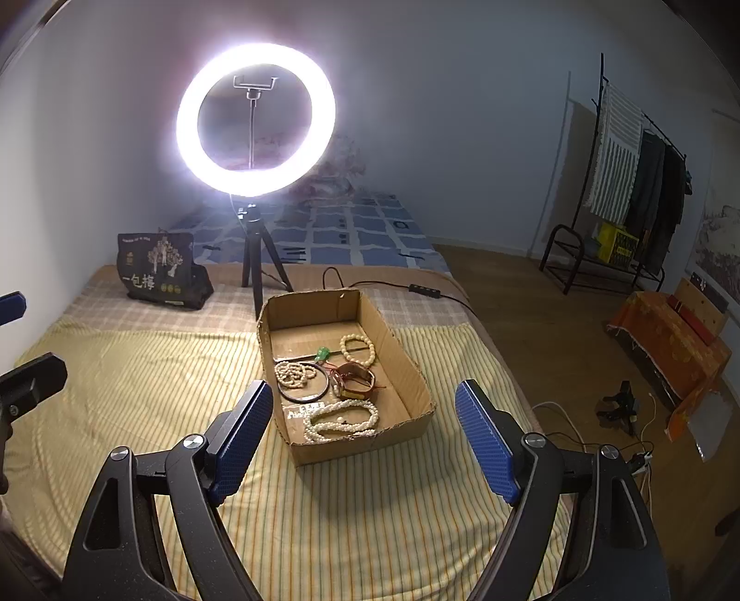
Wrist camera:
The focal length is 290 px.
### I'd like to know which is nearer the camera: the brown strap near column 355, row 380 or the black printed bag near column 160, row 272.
the brown strap

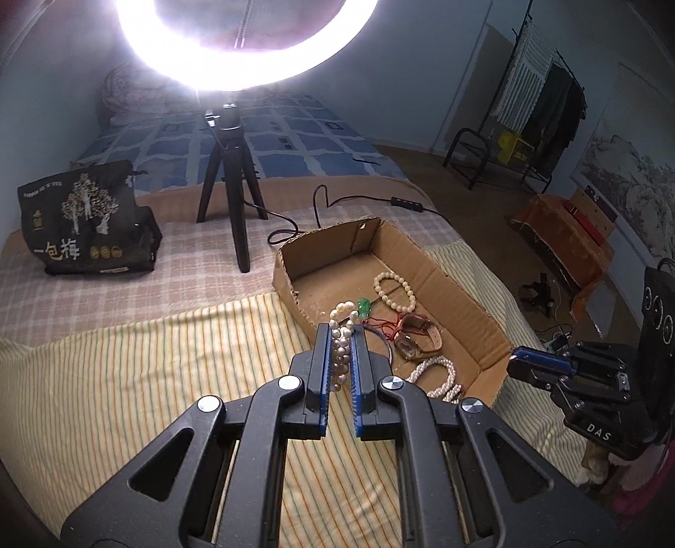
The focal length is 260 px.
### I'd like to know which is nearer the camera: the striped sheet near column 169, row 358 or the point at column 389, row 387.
the point at column 389, row 387

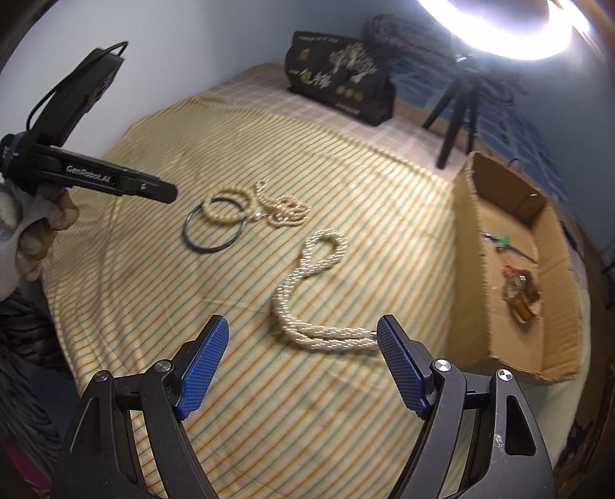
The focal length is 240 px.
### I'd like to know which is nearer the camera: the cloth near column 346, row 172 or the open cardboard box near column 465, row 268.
the open cardboard box

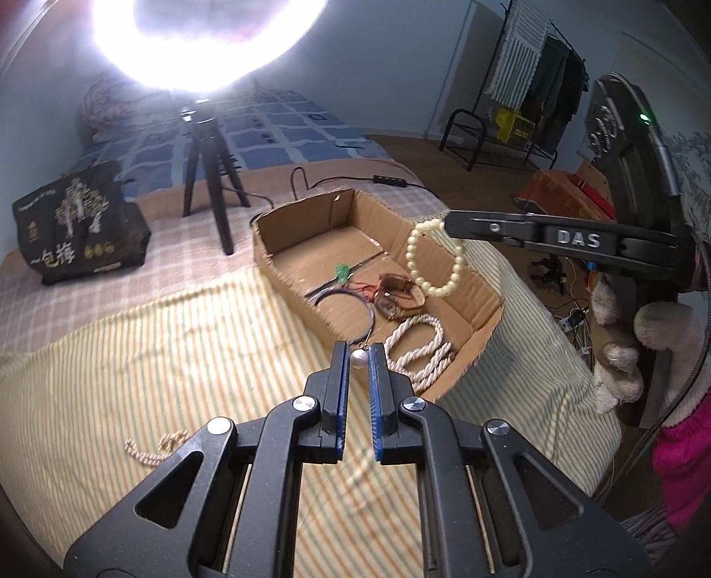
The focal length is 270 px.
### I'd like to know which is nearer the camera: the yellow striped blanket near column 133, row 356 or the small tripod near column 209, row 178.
the yellow striped blanket

